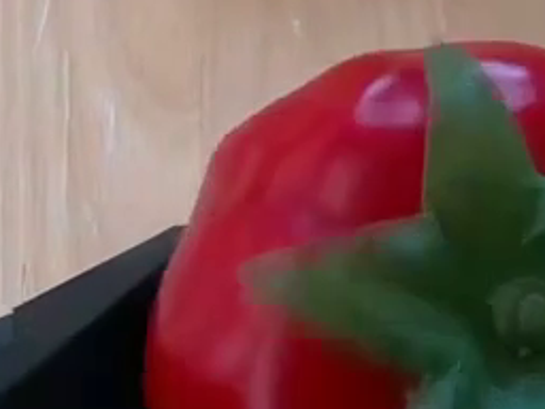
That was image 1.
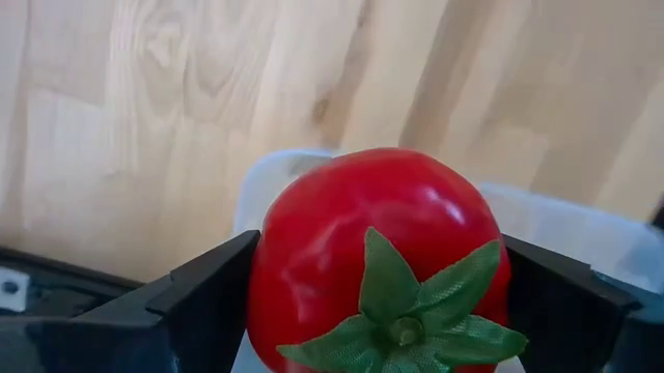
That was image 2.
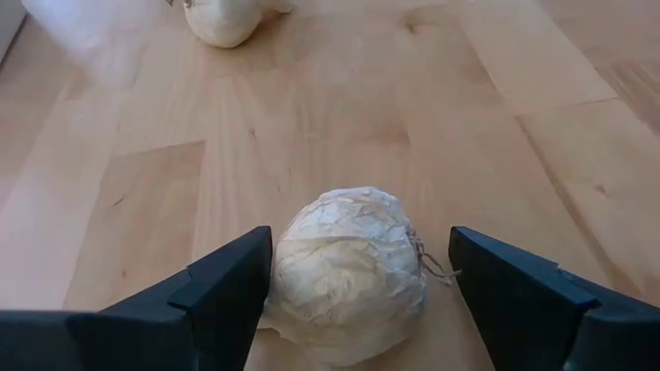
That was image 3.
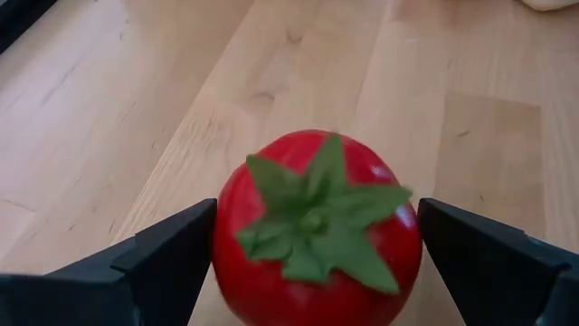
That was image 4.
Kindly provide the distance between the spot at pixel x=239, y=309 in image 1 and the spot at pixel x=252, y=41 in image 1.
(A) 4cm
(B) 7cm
(B)
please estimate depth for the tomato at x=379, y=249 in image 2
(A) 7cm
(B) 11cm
(A)
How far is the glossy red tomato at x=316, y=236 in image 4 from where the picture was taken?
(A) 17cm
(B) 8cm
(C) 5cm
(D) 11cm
(B)
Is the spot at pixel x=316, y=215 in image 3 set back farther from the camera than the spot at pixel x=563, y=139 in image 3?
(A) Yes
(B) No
(B)
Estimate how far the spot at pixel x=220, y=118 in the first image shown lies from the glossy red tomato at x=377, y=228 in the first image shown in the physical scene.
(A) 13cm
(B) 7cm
(B)
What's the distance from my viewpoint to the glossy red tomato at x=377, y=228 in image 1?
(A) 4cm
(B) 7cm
(B)
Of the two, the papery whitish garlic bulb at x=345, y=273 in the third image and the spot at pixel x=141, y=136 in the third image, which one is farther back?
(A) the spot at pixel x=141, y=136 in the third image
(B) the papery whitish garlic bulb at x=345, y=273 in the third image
(A)
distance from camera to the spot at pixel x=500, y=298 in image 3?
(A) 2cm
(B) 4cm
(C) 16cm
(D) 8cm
(D)
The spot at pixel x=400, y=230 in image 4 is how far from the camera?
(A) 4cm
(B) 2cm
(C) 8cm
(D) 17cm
(C)
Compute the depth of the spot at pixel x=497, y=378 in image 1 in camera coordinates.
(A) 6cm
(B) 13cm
(A)
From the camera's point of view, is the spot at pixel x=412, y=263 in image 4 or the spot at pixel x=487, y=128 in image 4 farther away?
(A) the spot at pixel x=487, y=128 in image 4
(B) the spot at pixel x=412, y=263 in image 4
(A)
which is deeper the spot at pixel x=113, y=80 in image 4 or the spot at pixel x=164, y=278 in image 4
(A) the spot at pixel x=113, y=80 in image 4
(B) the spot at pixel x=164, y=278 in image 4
(A)
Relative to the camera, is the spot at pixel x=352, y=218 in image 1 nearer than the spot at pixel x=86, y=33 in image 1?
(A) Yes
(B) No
(A)
